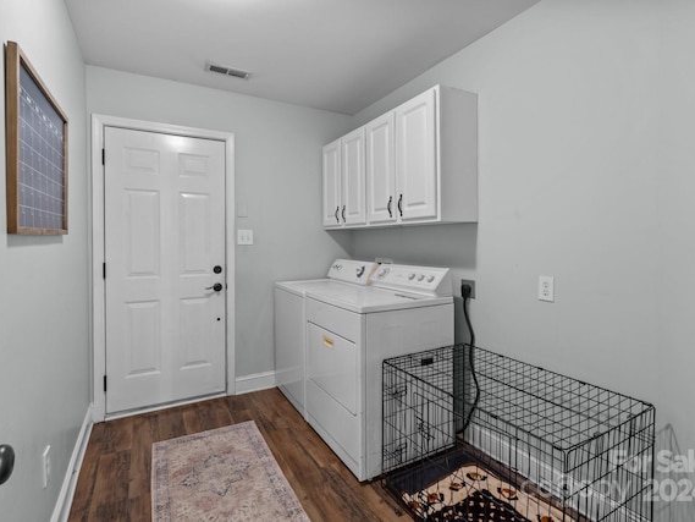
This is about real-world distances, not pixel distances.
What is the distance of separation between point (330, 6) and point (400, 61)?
735mm

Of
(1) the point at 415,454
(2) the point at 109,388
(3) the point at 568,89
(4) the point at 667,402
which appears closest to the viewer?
(4) the point at 667,402

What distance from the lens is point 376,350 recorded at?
2042mm

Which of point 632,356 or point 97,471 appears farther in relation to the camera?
point 97,471

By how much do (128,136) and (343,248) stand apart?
6.24ft

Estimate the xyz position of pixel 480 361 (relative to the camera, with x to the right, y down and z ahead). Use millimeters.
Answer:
(797, 600, 2344)

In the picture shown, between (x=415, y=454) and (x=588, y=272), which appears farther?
(x=415, y=454)

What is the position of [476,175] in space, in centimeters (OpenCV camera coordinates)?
(78, -51, 235)

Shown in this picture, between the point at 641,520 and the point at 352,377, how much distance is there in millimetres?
1344

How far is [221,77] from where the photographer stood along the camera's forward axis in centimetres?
282

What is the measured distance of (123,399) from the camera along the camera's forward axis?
2.76 m

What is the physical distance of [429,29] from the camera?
87.4 inches

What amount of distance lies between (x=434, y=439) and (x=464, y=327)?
686 millimetres

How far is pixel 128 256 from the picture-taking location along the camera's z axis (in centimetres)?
276

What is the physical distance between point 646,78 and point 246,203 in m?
2.57

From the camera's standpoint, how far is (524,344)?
2.10 metres

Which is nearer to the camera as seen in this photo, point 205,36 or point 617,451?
point 617,451

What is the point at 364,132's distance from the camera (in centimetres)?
280

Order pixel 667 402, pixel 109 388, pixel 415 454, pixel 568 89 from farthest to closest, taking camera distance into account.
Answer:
pixel 109 388
pixel 415 454
pixel 568 89
pixel 667 402

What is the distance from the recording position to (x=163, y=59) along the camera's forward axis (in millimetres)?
2547

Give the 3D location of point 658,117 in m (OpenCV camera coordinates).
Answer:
(1.22, -0.56, 1.53)

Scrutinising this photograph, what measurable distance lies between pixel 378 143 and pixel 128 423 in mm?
2551

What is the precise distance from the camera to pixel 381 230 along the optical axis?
3.25 m
